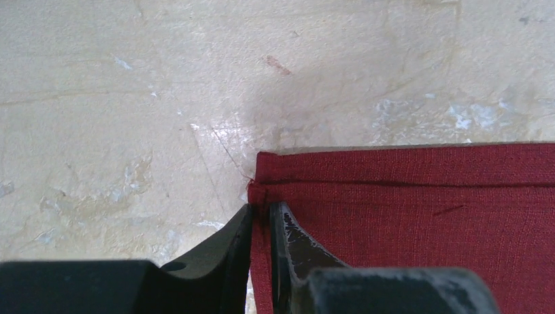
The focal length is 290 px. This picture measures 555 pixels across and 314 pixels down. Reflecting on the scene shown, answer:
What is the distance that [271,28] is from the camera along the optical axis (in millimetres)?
128

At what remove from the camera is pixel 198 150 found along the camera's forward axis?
146 millimetres

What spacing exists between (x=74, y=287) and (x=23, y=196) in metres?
0.177

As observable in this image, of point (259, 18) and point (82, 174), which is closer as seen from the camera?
point (259, 18)

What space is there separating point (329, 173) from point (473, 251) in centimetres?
8.5

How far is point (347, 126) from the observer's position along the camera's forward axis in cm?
13.7

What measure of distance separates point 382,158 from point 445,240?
0.184 feet

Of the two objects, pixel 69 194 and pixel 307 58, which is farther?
pixel 69 194

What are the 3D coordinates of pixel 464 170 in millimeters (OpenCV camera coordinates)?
(89, 6, 136)

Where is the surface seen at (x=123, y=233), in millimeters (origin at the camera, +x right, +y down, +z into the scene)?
(-86, 43, 163)

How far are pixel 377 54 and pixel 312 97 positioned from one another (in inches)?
1.32

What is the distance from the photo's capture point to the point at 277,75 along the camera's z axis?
133 mm

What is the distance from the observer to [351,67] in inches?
5.10

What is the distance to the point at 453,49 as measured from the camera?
0.124 metres

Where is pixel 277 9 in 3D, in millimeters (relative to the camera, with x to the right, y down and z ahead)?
(0, -63, 126)

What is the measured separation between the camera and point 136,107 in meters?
0.143

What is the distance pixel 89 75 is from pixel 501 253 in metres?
0.223

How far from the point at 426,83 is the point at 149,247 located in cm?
16.6

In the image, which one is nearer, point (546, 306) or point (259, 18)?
point (259, 18)

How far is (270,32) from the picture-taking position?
128 mm

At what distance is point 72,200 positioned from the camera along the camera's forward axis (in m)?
0.160
